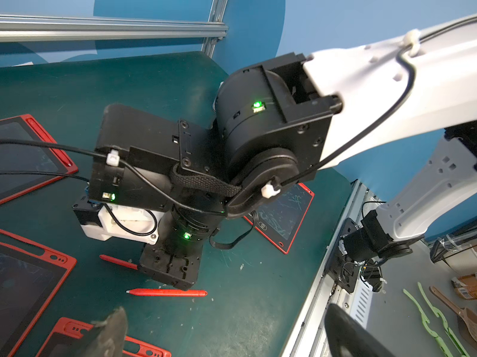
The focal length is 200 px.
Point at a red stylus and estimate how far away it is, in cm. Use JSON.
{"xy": [136, 292], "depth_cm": 28.1}
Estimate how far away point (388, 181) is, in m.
0.639
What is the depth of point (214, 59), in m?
0.752
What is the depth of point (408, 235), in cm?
35.4
